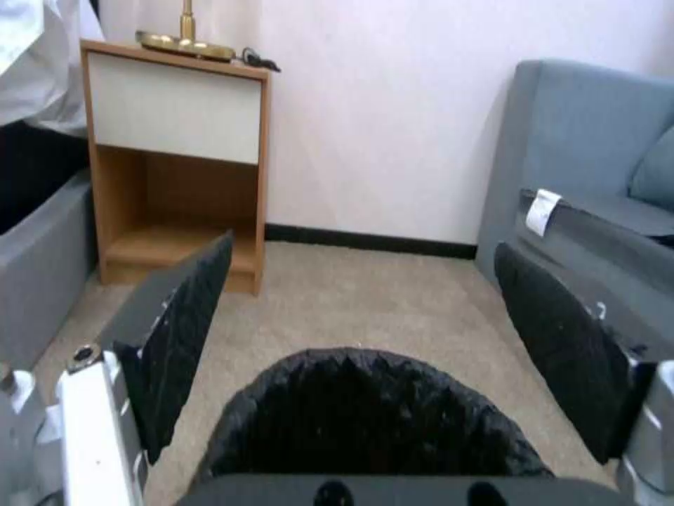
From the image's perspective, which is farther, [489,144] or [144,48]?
[489,144]

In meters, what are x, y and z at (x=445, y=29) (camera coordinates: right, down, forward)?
(0.353, -0.551, 1.128)

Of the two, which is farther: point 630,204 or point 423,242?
point 423,242

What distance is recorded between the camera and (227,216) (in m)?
1.14

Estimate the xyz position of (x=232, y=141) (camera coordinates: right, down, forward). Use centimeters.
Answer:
(-25.1, -19.7, 81.5)

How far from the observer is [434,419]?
33.4 cm

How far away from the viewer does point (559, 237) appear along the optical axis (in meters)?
0.90

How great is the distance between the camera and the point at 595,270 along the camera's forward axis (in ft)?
2.62

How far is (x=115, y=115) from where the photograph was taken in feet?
2.50

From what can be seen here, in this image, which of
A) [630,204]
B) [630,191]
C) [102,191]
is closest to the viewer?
[102,191]

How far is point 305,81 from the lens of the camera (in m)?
1.12

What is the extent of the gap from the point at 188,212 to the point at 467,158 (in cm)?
98.6

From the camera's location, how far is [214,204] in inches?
44.63

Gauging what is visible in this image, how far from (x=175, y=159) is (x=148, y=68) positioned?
367 mm

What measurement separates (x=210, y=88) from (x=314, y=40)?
1.467 ft

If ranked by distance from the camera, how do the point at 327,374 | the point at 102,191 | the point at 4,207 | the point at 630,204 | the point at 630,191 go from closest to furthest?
the point at 327,374 < the point at 4,207 < the point at 102,191 < the point at 630,204 < the point at 630,191

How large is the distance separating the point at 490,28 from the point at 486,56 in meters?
0.07

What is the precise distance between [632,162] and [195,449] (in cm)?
141.2

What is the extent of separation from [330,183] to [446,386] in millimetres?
938

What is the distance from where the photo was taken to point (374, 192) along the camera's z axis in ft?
4.09

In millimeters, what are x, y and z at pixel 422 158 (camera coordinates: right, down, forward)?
(301, -252, 1234)

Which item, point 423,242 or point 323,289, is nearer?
point 323,289

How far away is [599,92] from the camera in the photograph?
1.09 m
